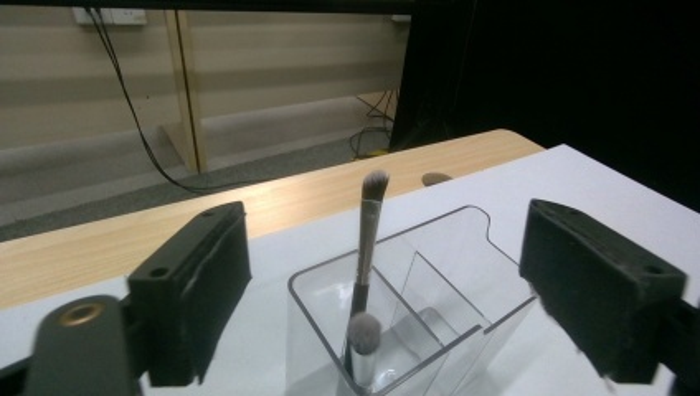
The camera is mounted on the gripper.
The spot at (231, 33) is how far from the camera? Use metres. Approximately 1.24 meters
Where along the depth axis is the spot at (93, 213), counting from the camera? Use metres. Approximately 1.25 meters
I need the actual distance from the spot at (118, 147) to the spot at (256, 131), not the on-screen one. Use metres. Approximately 0.57 meters
